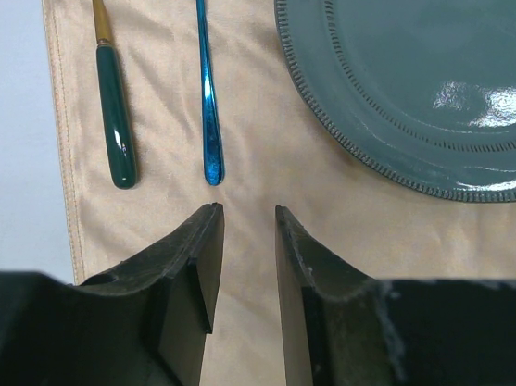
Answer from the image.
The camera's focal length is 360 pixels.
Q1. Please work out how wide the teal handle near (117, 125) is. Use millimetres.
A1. 13

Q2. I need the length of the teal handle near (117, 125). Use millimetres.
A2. 82

